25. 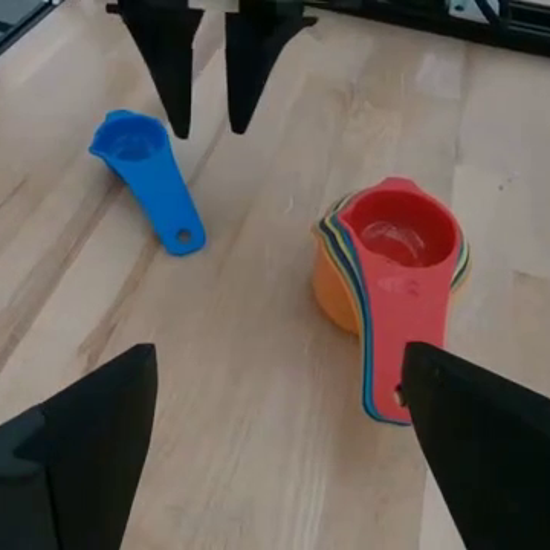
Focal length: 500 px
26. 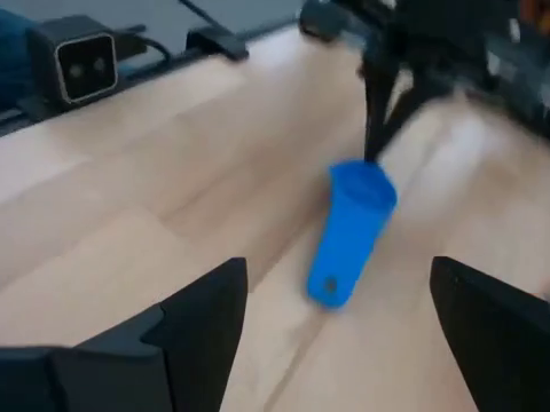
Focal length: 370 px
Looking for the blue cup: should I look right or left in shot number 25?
Left.

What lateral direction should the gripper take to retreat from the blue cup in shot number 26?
Left.

